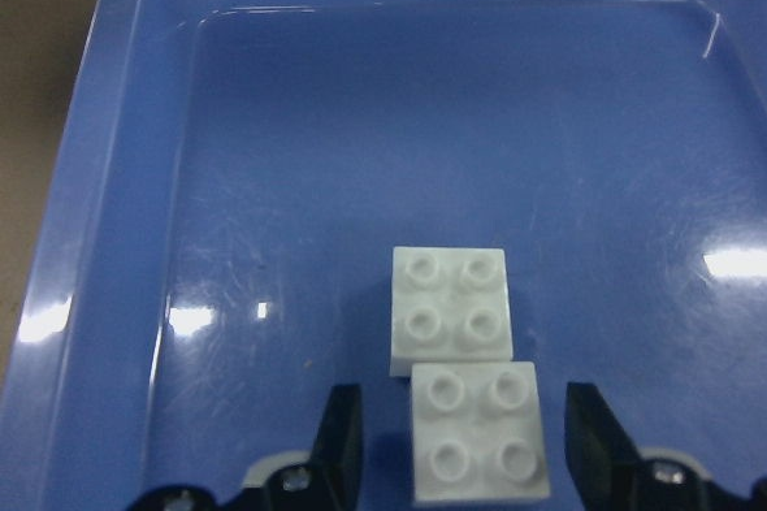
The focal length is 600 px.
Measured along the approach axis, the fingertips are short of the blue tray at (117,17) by 2.0 inches.
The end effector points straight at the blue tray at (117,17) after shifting 4.4 inches to the left and 4.5 inches up.
